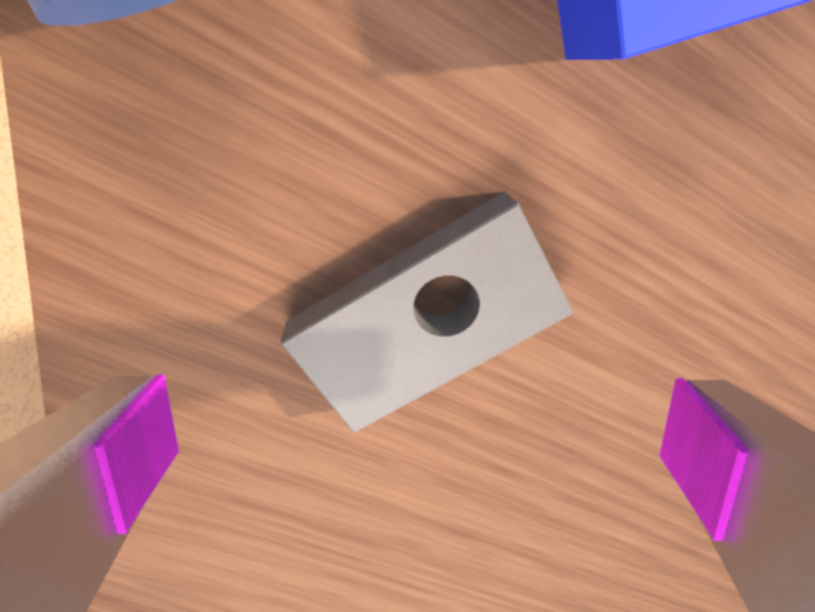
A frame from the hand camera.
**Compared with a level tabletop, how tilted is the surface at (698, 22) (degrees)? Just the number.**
0

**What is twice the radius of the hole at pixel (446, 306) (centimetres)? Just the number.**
1.6

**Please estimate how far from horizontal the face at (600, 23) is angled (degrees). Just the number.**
90

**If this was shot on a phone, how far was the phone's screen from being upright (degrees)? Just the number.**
65

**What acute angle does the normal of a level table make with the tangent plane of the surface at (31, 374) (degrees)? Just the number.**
19

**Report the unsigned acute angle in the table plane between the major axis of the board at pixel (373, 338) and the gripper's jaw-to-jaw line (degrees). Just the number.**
30

